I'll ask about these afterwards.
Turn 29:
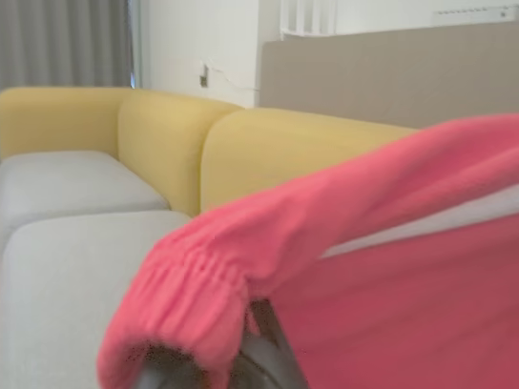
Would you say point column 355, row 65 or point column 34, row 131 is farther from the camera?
point column 34, row 131

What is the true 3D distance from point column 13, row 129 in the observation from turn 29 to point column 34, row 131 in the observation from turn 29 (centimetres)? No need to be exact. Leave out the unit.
11

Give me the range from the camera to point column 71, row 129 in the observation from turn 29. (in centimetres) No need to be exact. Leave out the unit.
249

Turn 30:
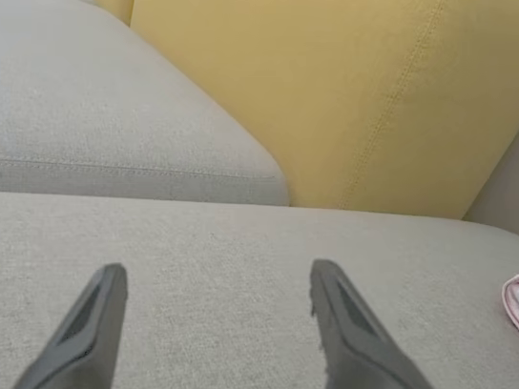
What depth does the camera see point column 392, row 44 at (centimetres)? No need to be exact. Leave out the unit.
62

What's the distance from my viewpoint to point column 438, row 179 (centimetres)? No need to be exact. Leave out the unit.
71

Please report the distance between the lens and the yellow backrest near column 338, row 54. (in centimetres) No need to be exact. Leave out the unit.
69

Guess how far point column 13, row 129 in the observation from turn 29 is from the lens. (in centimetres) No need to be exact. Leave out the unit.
243

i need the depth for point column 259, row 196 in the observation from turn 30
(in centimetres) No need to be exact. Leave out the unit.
64

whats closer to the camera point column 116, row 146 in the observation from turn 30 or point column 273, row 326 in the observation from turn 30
point column 273, row 326 in the observation from turn 30

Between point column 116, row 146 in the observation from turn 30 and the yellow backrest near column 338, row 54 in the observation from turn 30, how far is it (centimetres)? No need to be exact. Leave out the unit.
34

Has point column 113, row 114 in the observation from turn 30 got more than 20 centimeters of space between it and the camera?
yes

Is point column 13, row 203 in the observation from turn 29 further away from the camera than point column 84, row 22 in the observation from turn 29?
no

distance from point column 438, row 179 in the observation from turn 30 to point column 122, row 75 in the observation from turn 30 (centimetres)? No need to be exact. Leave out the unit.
50

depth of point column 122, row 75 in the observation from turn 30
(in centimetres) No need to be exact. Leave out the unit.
73

